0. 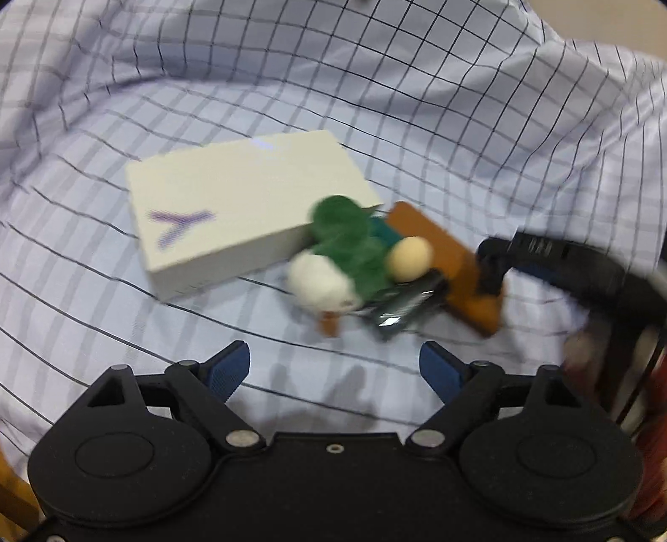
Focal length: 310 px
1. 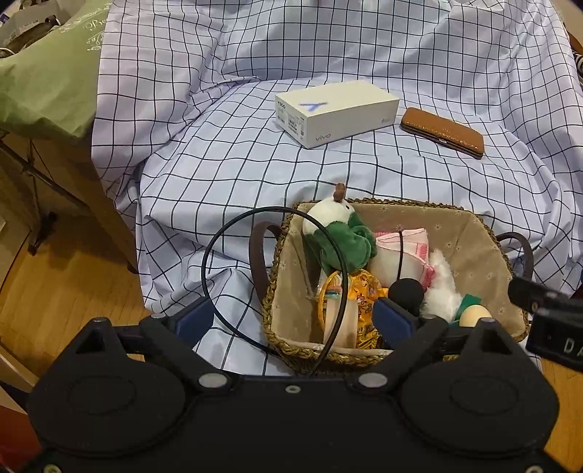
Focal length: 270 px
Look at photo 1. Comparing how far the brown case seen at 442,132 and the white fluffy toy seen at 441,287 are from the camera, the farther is the brown case.
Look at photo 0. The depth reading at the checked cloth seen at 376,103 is thirty-six centimetres.
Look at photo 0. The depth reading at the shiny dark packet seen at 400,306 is twenty-three centimetres.
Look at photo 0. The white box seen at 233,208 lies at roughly twenty centimetres from the camera.
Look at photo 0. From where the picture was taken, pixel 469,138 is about thirty-six centimetres away.
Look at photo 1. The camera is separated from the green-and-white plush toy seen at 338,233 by twenty-five centimetres.
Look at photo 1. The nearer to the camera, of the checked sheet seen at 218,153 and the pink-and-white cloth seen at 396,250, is the pink-and-white cloth.
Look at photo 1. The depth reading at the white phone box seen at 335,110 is thirty-four centimetres.
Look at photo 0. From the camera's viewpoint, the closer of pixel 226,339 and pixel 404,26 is pixel 226,339.
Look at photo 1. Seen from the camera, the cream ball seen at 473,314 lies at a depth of nineteen centimetres.
